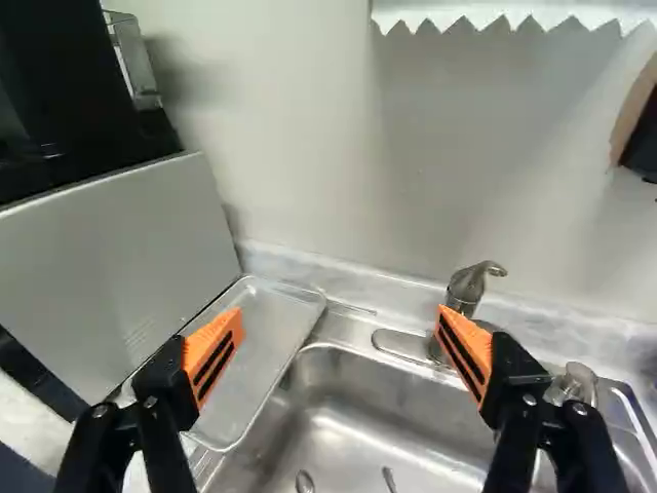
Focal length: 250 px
For this image, is the camera closer to the point at (385, 371) or not, when compared with the point at (513, 440)? Reply YES or NO. NO
From where this photo was taken, how far away is the point at (460, 432)? In cm, please. 45.4 centimeters
Tell me the distance between the camera and the point at (566, 315). In cm, please. 42.7 centimeters
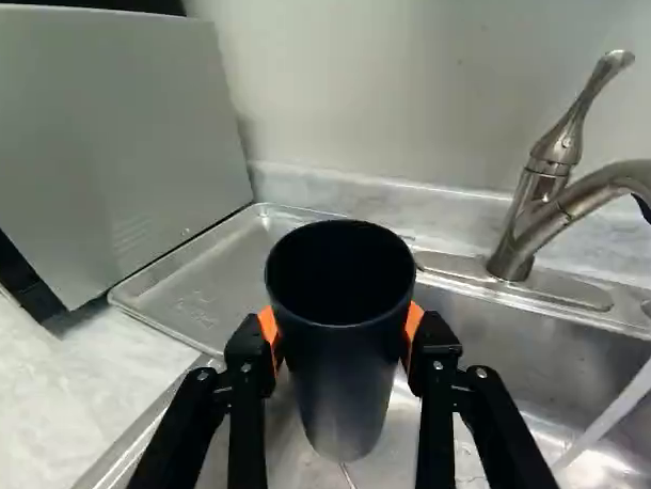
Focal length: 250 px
For this image, is the camera closer to the point at (262, 173) or not, when compared with the point at (550, 205)? Reply YES or NO. NO
From where this photo was taken, how far away is the point at (582, 456)? In cm, please. 32.3 centimeters
Tell me the distance between the camera and the point at (434, 285). In cm, please. 37.1 centimeters
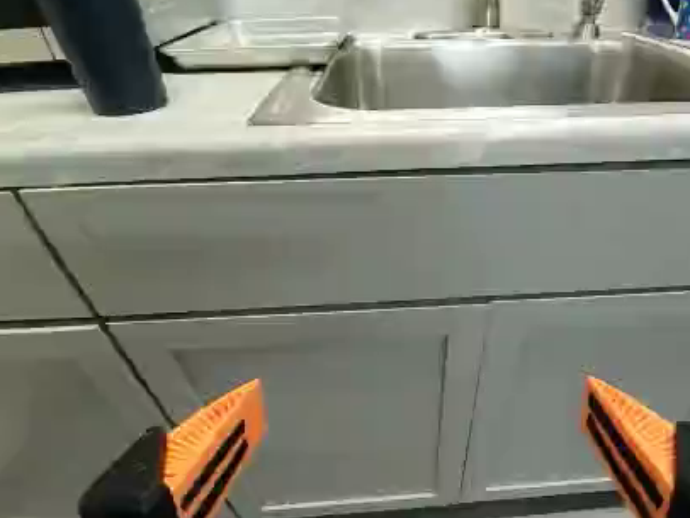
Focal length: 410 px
For this image, is the camera closer to the point at (230, 360) or not, when compared with the point at (136, 191)? Reply YES or NO. NO
From where this photo was taken, how far away is the point at (684, 158)? In cm, please. 36.2 centimeters
Tell me the distance between the camera and the point at (145, 61). In cm, please. 45.6 centimeters
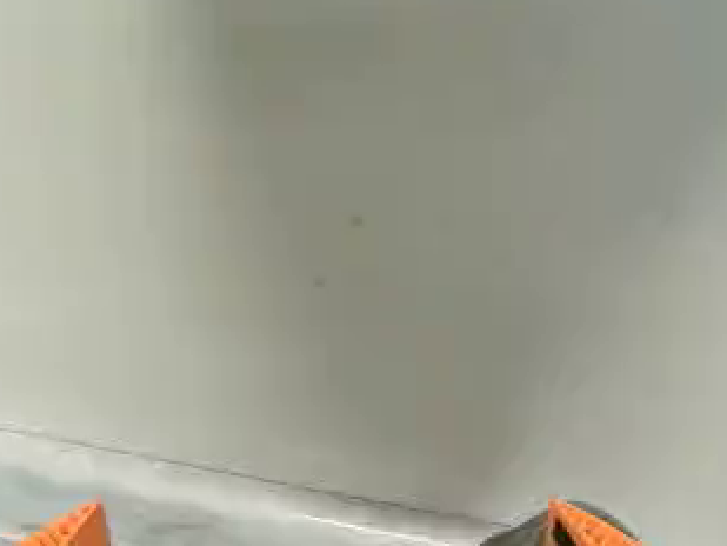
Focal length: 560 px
For this image, is the camera closer to the point at (528, 500) or not, when compared with the point at (481, 10)? Reply YES or NO. NO
From where this photo was taken, how far away is the point at (3, 118)? In cm, please. 30.6 centimeters
Tell me the distance between the camera and the point at (417, 175). In cm, please. 28.0 centimeters
